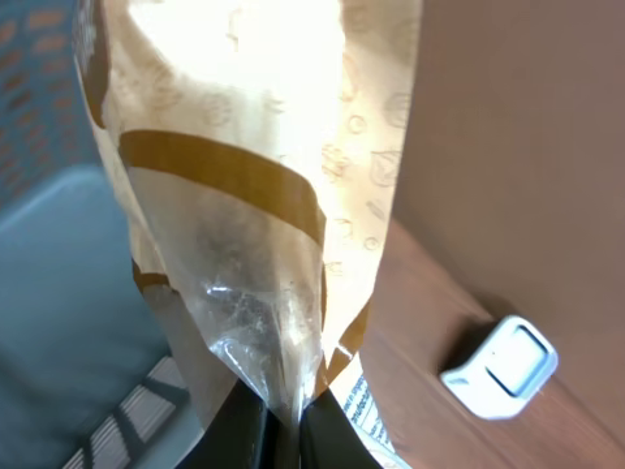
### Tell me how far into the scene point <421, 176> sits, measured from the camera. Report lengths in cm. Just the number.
62.2

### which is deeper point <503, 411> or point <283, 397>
point <503, 411>

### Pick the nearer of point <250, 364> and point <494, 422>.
point <250, 364>

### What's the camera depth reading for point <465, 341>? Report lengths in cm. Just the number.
65.6

